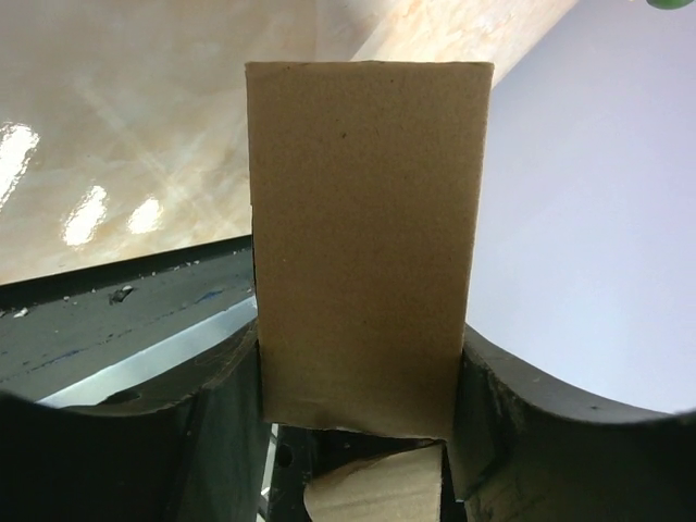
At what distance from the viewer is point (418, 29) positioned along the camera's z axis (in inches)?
11.30

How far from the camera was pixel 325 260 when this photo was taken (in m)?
0.100

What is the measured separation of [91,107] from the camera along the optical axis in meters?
0.139

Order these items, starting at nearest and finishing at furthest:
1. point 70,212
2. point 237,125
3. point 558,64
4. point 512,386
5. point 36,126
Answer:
point 512,386, point 36,126, point 70,212, point 237,125, point 558,64

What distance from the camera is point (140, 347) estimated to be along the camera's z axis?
369mm

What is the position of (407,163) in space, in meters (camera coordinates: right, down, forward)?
(0.011, -0.021, 0.091)

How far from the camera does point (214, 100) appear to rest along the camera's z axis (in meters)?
0.186

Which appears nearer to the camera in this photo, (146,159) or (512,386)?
(512,386)

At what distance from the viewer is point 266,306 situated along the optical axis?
10.5 cm

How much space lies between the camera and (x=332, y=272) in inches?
3.97

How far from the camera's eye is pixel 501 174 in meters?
0.787

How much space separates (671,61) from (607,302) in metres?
0.416

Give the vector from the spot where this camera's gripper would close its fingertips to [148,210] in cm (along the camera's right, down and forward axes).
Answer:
(-10.6, -4.5, 6.7)

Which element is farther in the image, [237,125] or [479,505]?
[237,125]

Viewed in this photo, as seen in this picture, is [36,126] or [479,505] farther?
[36,126]

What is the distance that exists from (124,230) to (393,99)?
178mm

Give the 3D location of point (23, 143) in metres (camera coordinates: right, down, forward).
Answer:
(-0.103, -0.037, 0.131)

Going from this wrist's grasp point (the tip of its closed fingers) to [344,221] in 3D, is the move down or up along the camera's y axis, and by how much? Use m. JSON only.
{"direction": "up", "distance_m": 0.028}

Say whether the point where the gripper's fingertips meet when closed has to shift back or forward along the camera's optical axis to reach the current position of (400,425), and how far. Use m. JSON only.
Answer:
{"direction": "back", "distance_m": 0.036}

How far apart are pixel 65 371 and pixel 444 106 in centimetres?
30.8

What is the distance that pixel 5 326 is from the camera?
198mm

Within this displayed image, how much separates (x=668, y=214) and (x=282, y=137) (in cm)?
84.8

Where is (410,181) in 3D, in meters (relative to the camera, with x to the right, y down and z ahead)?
(0.012, -0.017, 0.092)

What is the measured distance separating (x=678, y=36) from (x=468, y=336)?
84.8 cm

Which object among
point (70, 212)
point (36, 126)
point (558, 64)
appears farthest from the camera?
point (558, 64)

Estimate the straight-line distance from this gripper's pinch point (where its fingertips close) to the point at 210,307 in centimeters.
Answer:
32.9
